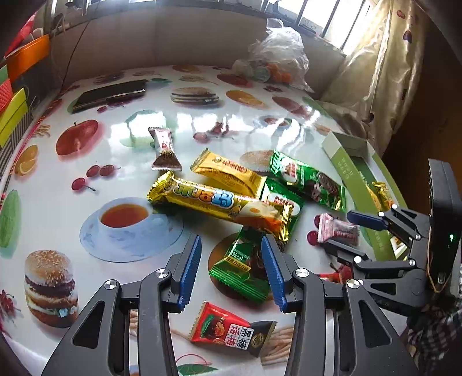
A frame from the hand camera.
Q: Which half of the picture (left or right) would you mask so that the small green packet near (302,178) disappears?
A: right
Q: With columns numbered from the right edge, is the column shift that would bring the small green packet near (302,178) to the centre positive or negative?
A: positive
